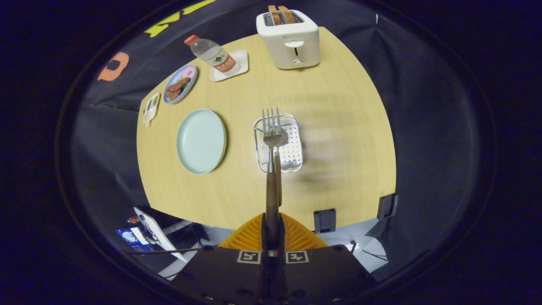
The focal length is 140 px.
**Question:** How far does the pale green plate at [200, 141] lie from the point of view of this shot? Answer in a sentence.
**Answer:** That's 364 mm.

**Question:** So how far is the tabletop at [338, 127] from the pale green plate at [200, 141]? Answer in a sentence.
**Answer:** I get 379 mm.

**Question:** How far from the camera would you say the tabletop at [338, 127] is? Answer in a sentence.
**Answer:** I'd estimate 292 mm.

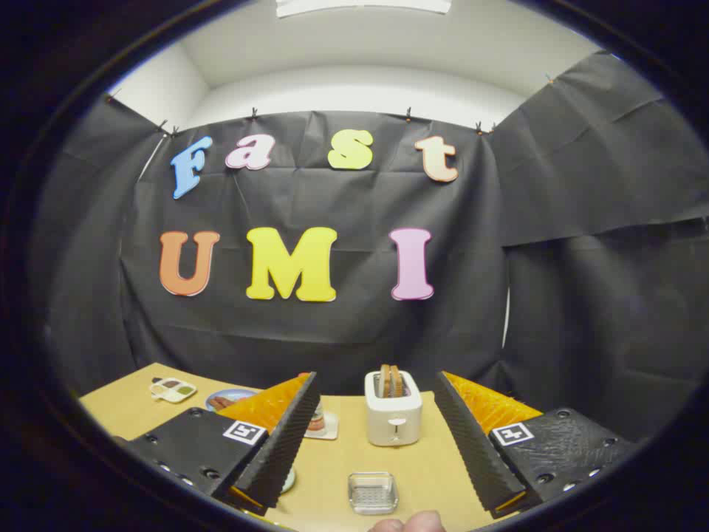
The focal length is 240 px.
**Question:** How far does the blue dish at [228, 400] lie from the point of view of this shot? Answer in a sentence.
**Answer:** That's 538 mm.

**Question:** So how far is the blue dish at [228, 400] from pixel [476, 162]? Answer in a sentence.
**Answer:** I get 1412 mm.

**Question:** How far from the camera would you say the toaster at [392, 408] is? Answer in a sentence.
**Answer:** I'd estimate 403 mm.

